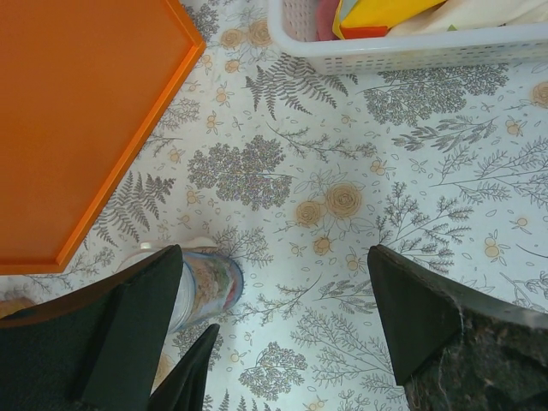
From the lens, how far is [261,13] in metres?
0.425

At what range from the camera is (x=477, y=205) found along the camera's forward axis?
1.126ft

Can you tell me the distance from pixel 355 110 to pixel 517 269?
234 mm

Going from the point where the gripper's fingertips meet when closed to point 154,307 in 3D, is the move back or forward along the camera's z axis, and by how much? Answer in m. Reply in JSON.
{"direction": "back", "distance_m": 0.036}

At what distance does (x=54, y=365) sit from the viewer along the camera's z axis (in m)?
0.063

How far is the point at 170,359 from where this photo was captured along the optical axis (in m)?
0.378

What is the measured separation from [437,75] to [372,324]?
281 millimetres

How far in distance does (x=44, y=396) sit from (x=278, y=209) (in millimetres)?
322

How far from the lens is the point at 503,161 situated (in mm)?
345

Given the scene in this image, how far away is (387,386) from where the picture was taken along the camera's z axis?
1.090 ft

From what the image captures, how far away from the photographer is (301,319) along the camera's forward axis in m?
0.358

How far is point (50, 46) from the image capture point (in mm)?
275

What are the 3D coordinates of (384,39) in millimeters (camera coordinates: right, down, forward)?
(90, -143, 280)

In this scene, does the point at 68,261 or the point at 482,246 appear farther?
the point at 68,261

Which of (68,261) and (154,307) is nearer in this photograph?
(154,307)

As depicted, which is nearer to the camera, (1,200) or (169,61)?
(1,200)

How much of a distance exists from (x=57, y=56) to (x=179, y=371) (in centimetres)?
27.7

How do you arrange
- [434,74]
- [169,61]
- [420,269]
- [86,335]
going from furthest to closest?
[169,61]
[434,74]
[420,269]
[86,335]

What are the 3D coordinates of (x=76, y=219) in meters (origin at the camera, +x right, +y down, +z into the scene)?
(-0.245, 0.012, 0.406)

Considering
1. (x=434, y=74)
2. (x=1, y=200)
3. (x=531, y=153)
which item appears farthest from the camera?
(x=434, y=74)

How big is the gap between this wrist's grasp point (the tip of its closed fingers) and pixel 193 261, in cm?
15.8

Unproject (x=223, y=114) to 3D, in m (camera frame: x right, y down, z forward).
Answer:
(-0.067, -0.117, 0.413)

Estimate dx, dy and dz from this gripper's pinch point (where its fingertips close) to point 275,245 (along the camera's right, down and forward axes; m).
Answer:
(-0.001, 0.022, 0.226)

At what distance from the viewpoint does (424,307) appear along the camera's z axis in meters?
0.094

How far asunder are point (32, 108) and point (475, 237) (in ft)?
1.427

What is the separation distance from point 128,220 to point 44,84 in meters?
0.177

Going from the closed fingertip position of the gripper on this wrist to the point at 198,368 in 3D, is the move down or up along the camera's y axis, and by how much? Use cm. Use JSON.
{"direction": "down", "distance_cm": 9.9}
